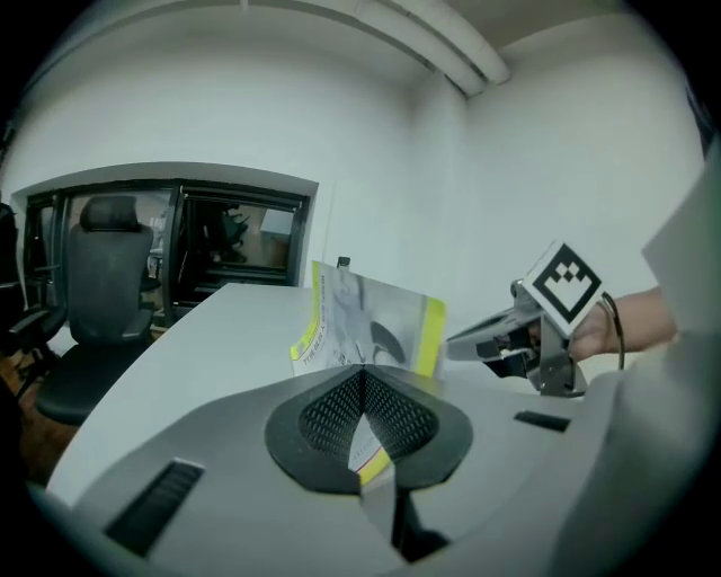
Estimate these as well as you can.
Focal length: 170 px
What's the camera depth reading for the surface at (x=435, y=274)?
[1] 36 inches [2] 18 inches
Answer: [1] 36 inches
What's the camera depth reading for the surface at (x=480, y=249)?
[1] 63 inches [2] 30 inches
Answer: [2] 30 inches
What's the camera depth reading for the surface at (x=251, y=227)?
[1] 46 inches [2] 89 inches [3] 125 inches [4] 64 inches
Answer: [1] 46 inches
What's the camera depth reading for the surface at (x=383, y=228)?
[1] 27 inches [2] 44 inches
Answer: [2] 44 inches
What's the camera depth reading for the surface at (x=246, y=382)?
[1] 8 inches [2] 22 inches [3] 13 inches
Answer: [1] 8 inches
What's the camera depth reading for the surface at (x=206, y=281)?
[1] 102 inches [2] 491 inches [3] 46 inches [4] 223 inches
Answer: [3] 46 inches
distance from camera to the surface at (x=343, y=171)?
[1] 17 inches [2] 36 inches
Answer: [2] 36 inches
